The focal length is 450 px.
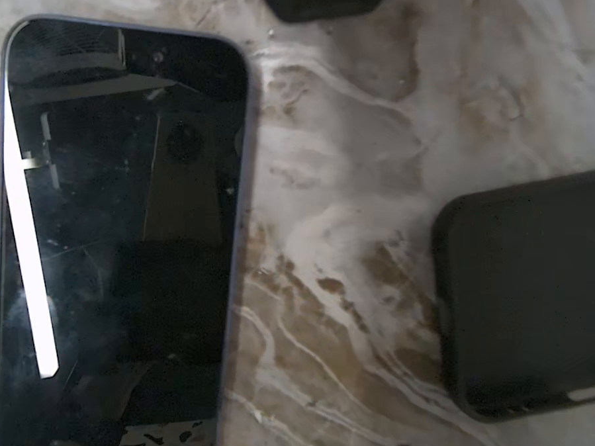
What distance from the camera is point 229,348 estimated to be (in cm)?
15.0

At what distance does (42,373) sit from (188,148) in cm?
8.1

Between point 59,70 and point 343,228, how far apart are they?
0.099 meters

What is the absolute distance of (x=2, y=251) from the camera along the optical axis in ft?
0.400

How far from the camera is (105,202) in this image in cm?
12.6

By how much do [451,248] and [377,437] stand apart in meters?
0.068

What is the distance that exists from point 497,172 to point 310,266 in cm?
7.0

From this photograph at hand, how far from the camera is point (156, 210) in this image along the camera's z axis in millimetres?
131

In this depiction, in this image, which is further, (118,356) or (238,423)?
(238,423)

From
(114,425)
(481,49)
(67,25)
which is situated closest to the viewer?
(67,25)

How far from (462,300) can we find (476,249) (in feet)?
0.055

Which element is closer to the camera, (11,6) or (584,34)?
(11,6)

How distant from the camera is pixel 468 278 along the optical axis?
0.543 feet

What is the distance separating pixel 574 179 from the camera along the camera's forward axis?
0.171m

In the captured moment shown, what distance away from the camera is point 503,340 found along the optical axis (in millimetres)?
172

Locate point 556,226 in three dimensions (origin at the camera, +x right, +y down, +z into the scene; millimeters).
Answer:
(87, 1, 173)

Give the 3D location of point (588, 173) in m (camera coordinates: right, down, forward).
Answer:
(0.097, -0.016, 0.173)

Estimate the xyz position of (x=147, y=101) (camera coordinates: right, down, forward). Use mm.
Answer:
(-44, -33, 124)

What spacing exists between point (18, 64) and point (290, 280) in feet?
0.338

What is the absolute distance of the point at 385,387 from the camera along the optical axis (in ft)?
0.543

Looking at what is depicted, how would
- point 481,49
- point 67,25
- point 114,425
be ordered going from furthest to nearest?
point 481,49
point 114,425
point 67,25

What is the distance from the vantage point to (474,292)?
0.547 feet

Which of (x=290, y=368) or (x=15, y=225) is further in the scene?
(x=290, y=368)
